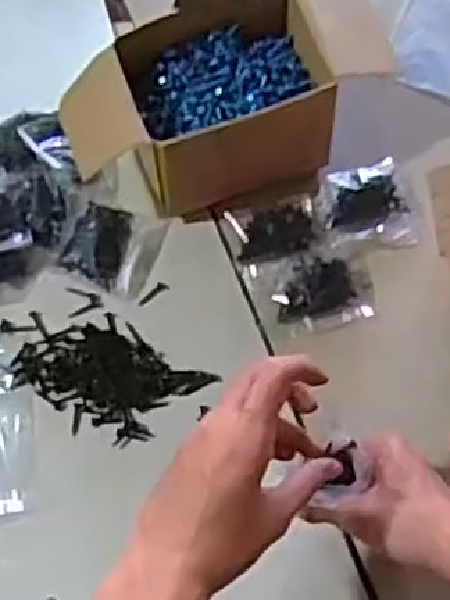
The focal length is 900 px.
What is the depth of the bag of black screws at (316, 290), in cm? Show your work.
Edges: (270, 298), (374, 298)
Real size ~ 7.9 cm
Apparent size = 374 - 270 = 104 px
Distance from the camera = focal length * real size / apparent size = 900 * 7.9 / 104 = 68.4 cm
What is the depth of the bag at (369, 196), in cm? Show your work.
Edges: (322, 209), (412, 209)
Real size ~ 7.1 cm
Apparent size = 412 - 322 = 90 px
Distance from the camera = focal length * real size / apparent size = 900 * 7.1 / 90 = 71.0 cm
